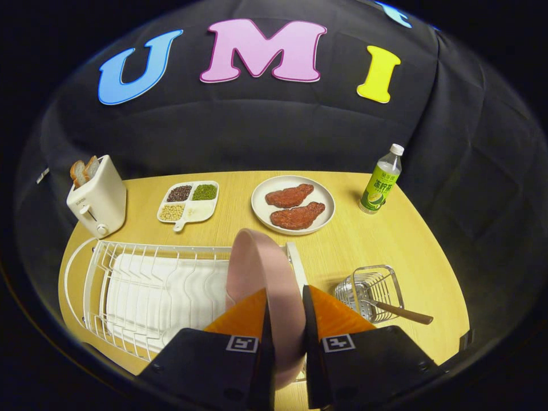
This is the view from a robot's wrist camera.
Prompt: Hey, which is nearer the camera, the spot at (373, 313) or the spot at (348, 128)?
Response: The spot at (373, 313).

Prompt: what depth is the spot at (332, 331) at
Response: Approximately 6.9 cm.

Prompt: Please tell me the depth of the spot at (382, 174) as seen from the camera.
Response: Approximately 36.5 cm.

